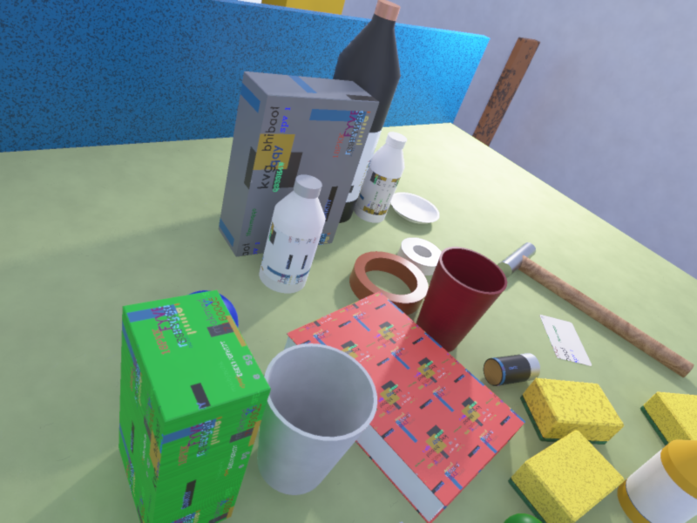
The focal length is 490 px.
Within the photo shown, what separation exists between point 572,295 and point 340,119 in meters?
0.463

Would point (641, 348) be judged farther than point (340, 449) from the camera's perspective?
Yes

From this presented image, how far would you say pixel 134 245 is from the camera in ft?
1.969

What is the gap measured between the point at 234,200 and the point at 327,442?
1.178 ft

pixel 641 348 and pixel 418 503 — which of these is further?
pixel 641 348

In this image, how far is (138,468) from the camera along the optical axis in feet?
1.114

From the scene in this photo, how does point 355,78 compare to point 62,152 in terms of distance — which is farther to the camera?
point 62,152

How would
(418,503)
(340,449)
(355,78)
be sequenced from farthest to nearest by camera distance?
(355,78), (418,503), (340,449)

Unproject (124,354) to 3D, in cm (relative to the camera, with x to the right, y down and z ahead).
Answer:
(-14.9, 6.2, 32.8)

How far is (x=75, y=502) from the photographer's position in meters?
0.365

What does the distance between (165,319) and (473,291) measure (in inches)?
13.24

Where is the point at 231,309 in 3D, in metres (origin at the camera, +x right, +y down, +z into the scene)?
(-0.115, 0.047, 0.483)

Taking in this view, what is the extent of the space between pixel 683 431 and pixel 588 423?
0.140m

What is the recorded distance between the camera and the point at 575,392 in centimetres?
56.3

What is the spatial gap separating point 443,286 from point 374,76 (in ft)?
0.944

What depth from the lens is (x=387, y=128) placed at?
3.828 feet

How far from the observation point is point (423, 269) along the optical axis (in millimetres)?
724

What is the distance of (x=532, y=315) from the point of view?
730 millimetres

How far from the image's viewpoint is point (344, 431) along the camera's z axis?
42.2cm

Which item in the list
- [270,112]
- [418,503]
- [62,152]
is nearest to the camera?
[418,503]

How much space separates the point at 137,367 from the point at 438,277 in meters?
0.353

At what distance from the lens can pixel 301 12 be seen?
0.833 meters

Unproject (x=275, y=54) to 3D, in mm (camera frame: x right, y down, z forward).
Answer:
(-126, -358, 850)
